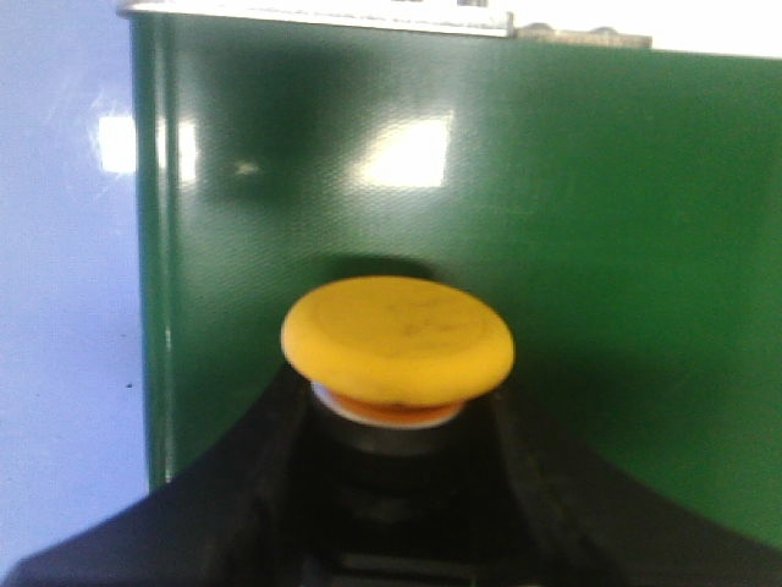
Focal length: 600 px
<question>how much distance between gripper fingers and the round yellow-orange cap at 381,339</question>
<answer>27 mm</answer>
